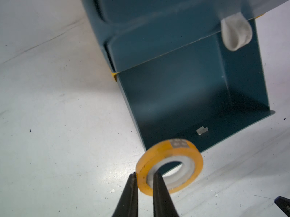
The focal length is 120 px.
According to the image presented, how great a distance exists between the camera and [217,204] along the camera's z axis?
25.1cm

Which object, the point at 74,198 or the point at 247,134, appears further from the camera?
the point at 247,134

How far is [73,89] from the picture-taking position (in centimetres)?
17.0

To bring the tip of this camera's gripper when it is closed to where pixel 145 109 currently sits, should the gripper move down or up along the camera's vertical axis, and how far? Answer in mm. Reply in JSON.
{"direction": "up", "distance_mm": 50}

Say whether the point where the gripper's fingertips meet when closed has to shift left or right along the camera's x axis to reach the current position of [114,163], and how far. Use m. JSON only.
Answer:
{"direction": "left", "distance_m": 0.047}

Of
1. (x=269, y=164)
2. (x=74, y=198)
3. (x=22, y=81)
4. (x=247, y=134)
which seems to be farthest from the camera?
(x=269, y=164)

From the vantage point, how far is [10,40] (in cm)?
14.9

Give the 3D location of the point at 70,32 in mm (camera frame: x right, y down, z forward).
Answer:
(-102, -97, 162)

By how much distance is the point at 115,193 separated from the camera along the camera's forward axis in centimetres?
20.1

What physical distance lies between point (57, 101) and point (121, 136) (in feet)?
0.34

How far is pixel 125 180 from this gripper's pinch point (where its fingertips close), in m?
0.13

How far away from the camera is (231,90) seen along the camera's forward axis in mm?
218

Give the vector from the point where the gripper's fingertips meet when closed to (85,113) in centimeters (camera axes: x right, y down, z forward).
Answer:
(-8.5, -4.3, 8.2)

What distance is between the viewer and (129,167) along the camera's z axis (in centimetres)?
20.1

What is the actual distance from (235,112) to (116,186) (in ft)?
0.76

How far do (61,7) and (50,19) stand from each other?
21 millimetres

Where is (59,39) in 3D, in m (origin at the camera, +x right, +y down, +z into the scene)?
(-0.115, -0.087, 0.160)

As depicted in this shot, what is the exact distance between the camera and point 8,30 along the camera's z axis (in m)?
0.15

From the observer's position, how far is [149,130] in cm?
20.0

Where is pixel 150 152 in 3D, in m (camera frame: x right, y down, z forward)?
(0.004, 0.030, 0.088)

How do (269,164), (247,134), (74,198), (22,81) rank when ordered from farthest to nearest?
1. (269,164)
2. (247,134)
3. (74,198)
4. (22,81)

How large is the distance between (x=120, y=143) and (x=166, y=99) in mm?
100

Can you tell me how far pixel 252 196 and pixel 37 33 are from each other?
477 millimetres

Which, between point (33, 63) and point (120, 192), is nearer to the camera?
point (33, 63)

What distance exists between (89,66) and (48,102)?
0.07m

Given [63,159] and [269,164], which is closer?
[63,159]

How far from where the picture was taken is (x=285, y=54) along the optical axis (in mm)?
245
